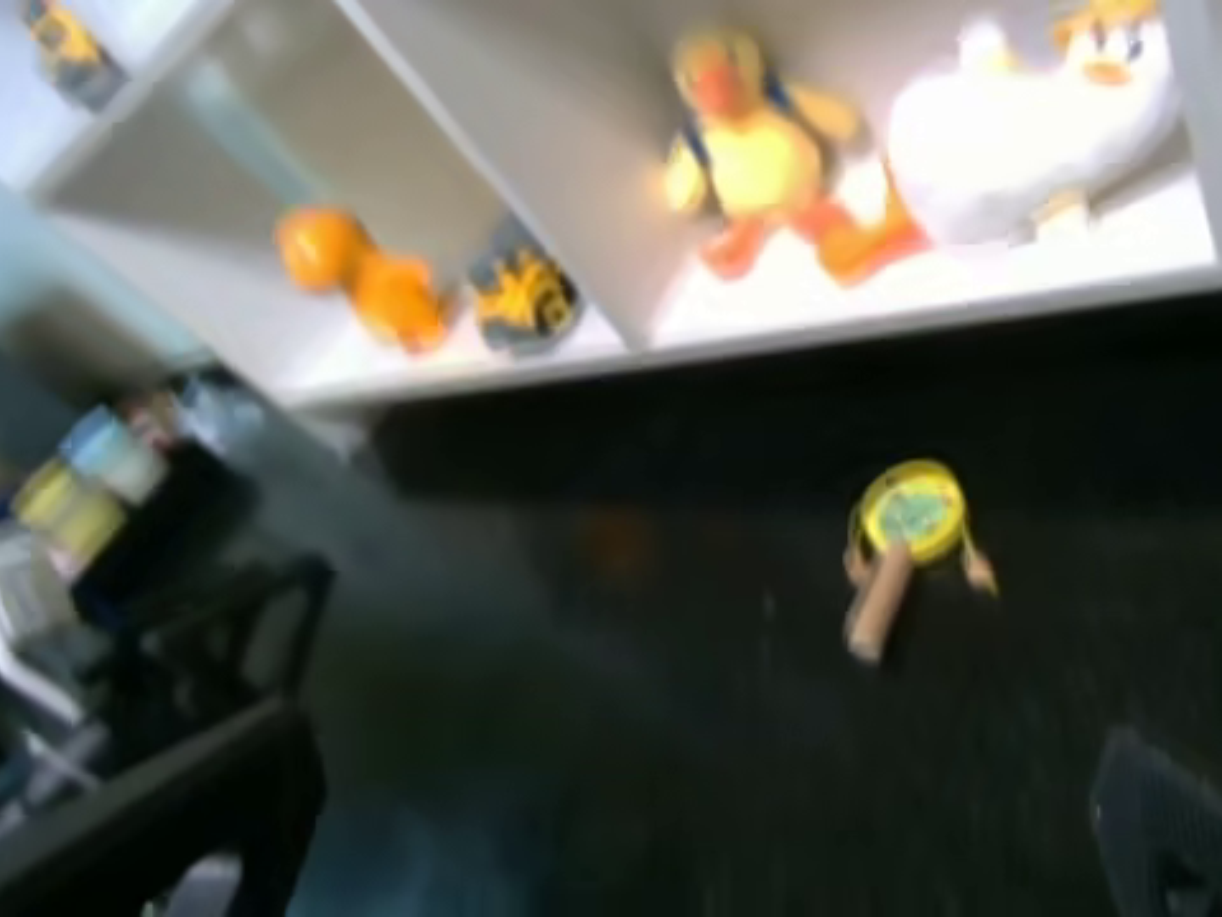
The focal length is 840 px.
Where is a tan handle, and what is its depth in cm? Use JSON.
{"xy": [879, 599], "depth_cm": 37.9}
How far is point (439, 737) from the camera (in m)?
0.515
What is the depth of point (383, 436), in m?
0.909
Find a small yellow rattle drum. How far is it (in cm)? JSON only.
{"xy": [912, 523], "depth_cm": 40.0}
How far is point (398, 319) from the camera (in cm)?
66.6
